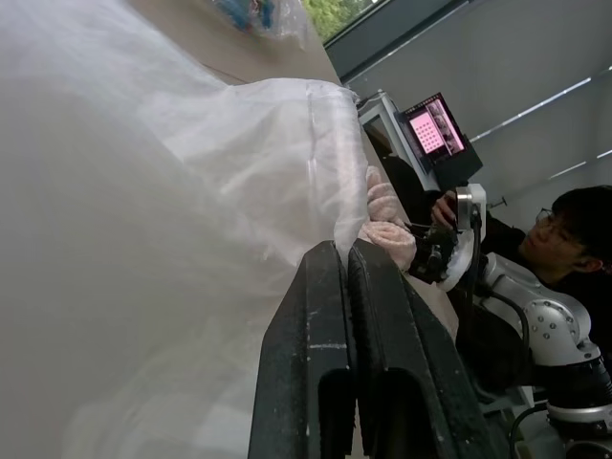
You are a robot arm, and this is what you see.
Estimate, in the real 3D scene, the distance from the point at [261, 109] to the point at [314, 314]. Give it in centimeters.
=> 8.8 cm
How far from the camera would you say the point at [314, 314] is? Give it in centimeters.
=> 6.6 cm
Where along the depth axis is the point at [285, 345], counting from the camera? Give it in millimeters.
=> 62 mm
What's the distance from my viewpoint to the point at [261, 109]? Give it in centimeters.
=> 13.1 cm
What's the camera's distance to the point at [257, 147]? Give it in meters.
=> 0.126 m
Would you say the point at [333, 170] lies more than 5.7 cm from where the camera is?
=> yes
